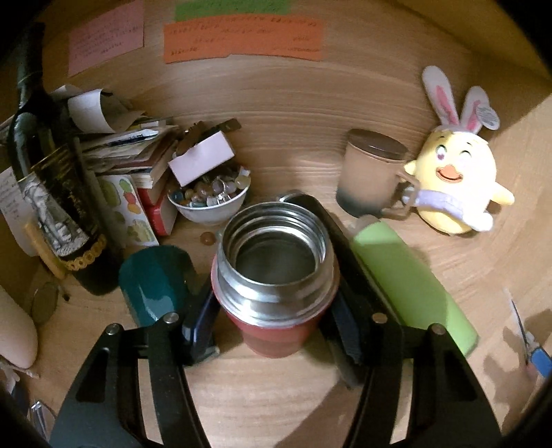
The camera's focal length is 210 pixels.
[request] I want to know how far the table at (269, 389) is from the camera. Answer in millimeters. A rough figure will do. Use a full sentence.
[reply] The range from the camera to the table at (269, 389) is 133 mm.
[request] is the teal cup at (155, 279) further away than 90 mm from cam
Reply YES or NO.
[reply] YES
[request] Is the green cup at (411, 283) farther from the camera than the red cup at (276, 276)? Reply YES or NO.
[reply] YES
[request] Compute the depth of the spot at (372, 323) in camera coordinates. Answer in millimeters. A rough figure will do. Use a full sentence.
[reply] The distance between the camera and the spot at (372, 323) comes out to 71 mm.
